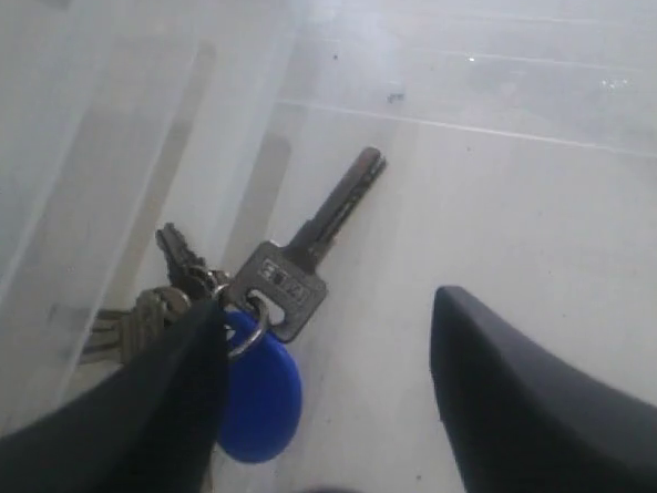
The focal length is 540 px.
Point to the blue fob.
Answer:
[263,397]

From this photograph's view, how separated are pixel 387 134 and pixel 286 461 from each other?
152 mm

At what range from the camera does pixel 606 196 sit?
22.0 cm

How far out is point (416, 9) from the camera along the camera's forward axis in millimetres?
278

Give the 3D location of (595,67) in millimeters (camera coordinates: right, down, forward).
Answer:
(116, -78, 238)

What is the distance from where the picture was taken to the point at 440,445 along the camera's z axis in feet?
0.69

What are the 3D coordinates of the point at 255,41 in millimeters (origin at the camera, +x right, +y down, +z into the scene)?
(-42, -117, 306)

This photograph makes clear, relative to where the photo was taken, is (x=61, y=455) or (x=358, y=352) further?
(x=358, y=352)

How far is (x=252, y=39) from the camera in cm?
30.8

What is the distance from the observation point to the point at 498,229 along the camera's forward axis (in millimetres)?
230

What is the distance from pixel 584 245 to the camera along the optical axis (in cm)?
21.8

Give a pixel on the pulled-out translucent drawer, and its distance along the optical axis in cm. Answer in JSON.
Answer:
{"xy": [501, 181], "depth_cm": 23.6}

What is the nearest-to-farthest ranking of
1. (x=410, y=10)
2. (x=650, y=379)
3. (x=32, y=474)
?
(x=32, y=474), (x=650, y=379), (x=410, y=10)

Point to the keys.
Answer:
(291, 281)

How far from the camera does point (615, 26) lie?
0.24m

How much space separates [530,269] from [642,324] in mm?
42

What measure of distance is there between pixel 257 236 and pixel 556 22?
0.17 metres

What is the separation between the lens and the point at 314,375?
23.4 centimetres

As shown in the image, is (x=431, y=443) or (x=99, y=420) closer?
(x=99, y=420)

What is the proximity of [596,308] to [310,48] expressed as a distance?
19.0cm
